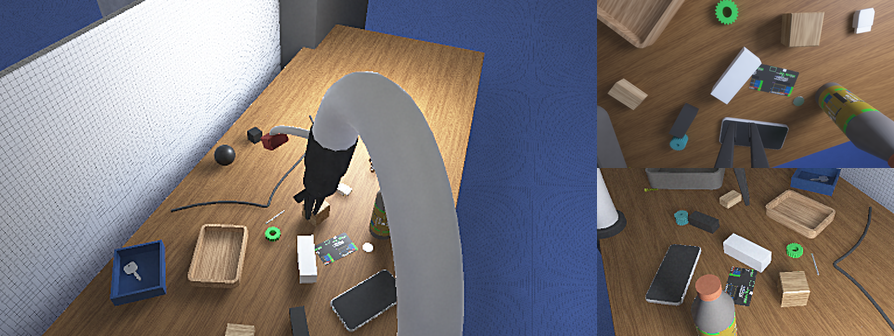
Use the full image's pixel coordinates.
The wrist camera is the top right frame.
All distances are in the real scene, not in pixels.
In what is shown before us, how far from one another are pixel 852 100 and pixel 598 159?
0.473m

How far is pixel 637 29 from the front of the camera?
0.242 meters

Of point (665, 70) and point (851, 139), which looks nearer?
point (851, 139)

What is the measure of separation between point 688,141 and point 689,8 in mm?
278

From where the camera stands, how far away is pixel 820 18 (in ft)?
0.674

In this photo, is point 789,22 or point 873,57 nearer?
point 789,22

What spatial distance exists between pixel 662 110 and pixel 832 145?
0.400 m

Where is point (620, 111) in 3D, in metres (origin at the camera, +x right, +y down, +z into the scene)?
(-0.254, 0.057, 0.306)

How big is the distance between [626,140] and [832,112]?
0.428 metres

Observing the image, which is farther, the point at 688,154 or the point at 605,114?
the point at 688,154

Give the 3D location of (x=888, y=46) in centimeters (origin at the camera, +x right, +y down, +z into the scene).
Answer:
(26.0, -6.8, 27.2)

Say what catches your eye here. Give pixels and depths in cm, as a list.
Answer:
- block (735,75): 25.1 cm
- phone (766,129): 33.0 cm
- card (774,80): 29.0 cm
- bottle (858,121): 20.4 cm
- gear (721,8): 22.7 cm
- cube (801,29): 21.0 cm

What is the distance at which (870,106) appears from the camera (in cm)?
22.0

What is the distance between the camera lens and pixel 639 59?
264 mm

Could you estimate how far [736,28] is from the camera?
250 millimetres

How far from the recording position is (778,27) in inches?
9.91

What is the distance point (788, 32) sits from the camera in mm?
217

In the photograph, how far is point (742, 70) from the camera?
0.813 feet
